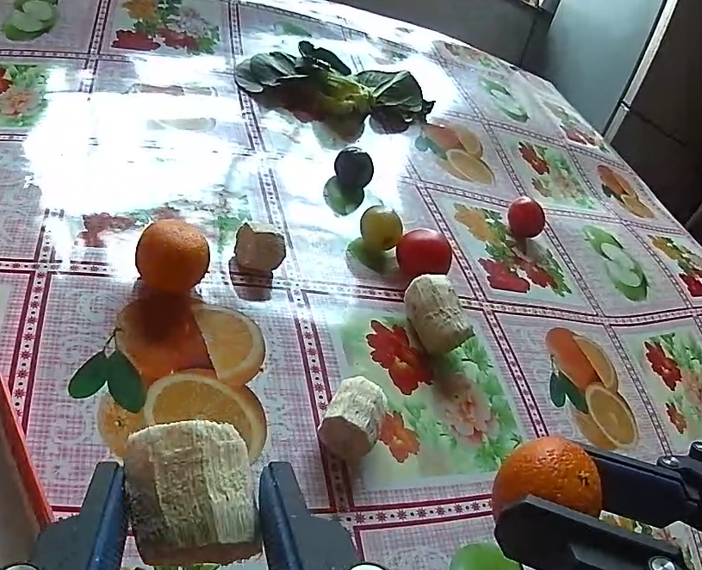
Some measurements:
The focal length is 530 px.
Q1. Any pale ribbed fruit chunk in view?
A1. Yes.

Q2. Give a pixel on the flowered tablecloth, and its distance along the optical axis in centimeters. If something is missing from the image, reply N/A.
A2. [132, 60], 38.2 cm

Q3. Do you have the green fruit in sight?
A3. Yes.

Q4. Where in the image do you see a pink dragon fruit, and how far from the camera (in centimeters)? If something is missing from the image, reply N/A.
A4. N/A

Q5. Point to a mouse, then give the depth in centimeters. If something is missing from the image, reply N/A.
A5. N/A

